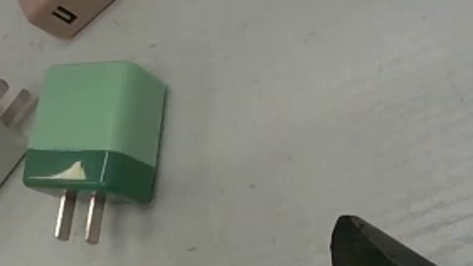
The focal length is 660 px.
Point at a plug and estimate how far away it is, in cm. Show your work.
Pixel: (93, 143)
Endpoints: (31, 143), (158, 158)
Apparent span = √((158 − 31)² + (158 − 143)²) = 128 px
Physical span ≈ 4.4 cm
Depth = focal length × physical span / apparent span = 660 × 4.4 / 128 = 22.7 cm
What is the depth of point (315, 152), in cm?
20.4
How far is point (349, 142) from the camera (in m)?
0.200
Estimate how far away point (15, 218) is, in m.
0.259
